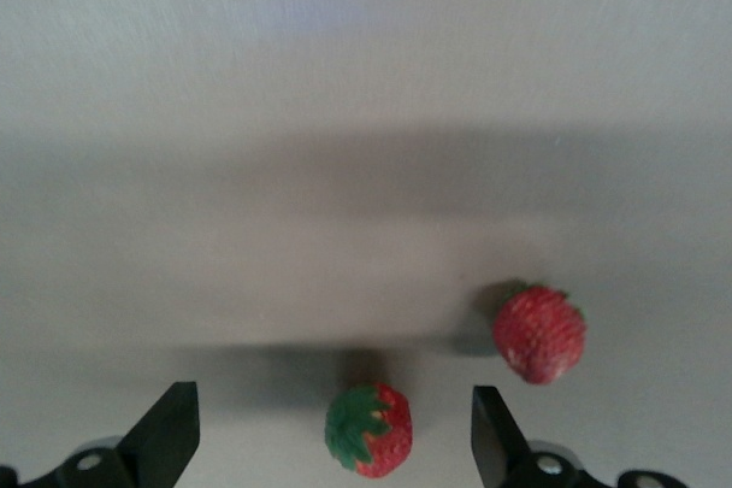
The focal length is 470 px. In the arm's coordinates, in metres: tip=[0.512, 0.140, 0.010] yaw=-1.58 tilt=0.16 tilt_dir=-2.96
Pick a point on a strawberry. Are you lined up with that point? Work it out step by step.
Strawberry: at (369, 430)
Going straight down, the gripper lands at: (340, 367)
Error right in the picture ~ 0.010 m
Error up in the picture ~ -0.009 m
Picture right, in the arm's axes = (cos(yaw), sin(yaw)) = (cos(-1.58), sin(-1.58)) = (-0.009, -1.000)
Picture up, in the arm's axes = (-sin(yaw), cos(yaw)) = (1.000, -0.009)
Move = error right * picture right + error up * picture up = 0.010 * (-0.009, -1.000) + (-0.009) * (1.000, -0.009) = (-0.009, -0.010) m
Goal = tip + move = (0.512, 0.140) + (-0.009, -0.010) = (0.503, 0.130) m
Length of the move = sqrt((-0.009)**2 + (-0.010)**2) = 0.013 m
Lined up (within 0.02 m)? 0.013 < 0.02, so yes
